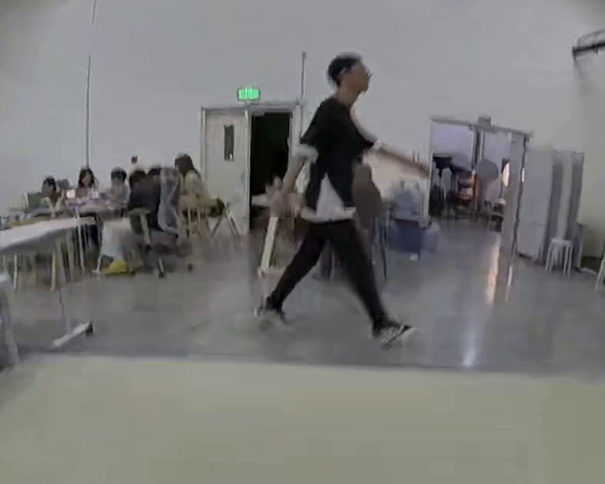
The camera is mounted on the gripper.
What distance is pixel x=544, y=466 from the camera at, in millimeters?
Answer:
roughly 638 millimeters
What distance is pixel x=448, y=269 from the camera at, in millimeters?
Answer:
roughly 5105 millimeters
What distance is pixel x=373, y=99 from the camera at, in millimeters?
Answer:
roughly 6618 millimeters
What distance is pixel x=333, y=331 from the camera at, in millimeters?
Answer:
roughly 2803 millimeters
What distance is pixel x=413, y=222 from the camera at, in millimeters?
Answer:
roughly 5898 millimeters
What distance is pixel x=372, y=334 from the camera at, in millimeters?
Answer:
roughly 2766 millimeters
